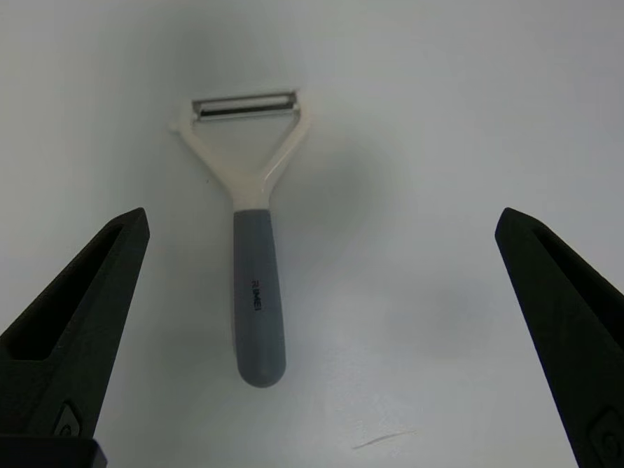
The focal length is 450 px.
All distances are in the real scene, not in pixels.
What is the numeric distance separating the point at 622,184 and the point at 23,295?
1.088 feet

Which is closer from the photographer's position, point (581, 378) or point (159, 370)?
point (581, 378)

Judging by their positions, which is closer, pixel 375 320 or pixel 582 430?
pixel 582 430

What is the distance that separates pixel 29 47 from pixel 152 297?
159mm

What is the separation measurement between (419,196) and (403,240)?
0.026 m

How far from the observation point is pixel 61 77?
0.245 m

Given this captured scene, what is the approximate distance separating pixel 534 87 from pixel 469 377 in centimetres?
16.5

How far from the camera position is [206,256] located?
9.24 inches

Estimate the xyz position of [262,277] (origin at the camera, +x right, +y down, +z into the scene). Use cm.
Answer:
(-2.4, 2.1, 21.6)

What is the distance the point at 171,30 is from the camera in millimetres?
254

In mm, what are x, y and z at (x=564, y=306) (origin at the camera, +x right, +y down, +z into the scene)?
(53, 15, 99)

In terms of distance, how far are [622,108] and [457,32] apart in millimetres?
102

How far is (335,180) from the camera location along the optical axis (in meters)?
0.246

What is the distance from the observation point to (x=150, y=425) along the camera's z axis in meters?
0.221

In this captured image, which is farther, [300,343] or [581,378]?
[300,343]

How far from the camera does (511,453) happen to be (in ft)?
0.762

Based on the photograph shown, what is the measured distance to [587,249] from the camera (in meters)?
0.254

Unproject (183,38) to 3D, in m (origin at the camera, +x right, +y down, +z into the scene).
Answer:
(-0.073, -0.111, 0.254)

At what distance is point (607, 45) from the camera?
0.274 meters

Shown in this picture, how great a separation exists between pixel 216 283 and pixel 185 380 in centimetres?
5.2

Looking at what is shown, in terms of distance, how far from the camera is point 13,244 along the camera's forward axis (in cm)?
23.1
